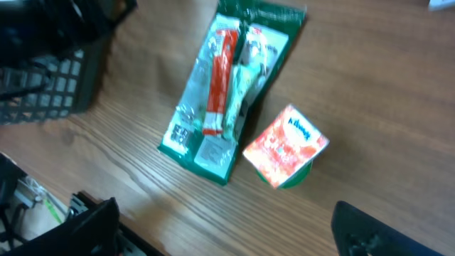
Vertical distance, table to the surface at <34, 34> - 22.0 centimeters
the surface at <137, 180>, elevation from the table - 0.0 centimeters
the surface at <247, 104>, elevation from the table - 1.9 centimeters
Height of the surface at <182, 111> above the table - 2.0 centimeters
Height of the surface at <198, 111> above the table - 2.7 centimeters
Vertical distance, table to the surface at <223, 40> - 4.5 centimeters
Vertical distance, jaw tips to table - 26.6 centimeters
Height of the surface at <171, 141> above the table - 1.9 centimeters
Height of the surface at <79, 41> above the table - 19.3 centimeters
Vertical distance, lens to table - 35.2 centimeters
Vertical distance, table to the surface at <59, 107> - 6.6 centimeters
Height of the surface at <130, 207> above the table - 0.0 centimeters
